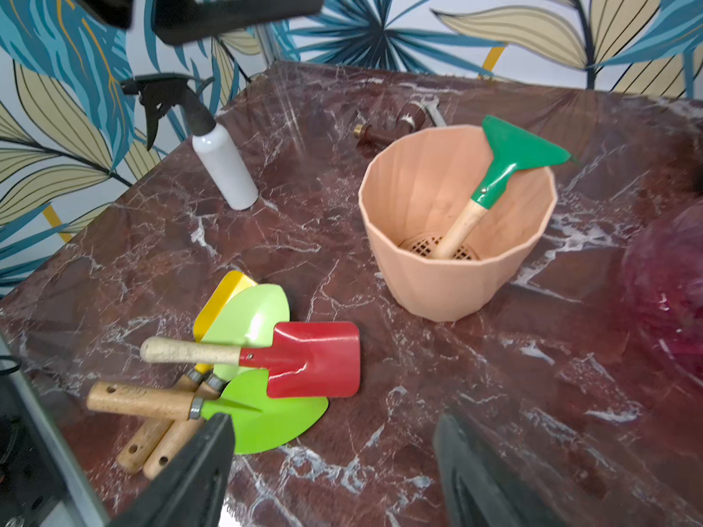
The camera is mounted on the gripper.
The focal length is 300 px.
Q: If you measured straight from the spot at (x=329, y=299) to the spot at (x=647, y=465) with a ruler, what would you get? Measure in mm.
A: 277 millimetres
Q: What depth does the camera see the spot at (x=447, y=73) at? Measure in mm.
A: 562 millimetres
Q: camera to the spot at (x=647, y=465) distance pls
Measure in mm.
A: 226 millimetres
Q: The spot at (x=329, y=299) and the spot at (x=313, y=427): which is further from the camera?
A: the spot at (x=329, y=299)
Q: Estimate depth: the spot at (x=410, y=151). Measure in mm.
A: 280 millimetres
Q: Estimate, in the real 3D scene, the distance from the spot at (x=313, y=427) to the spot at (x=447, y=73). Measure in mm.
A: 595 millimetres
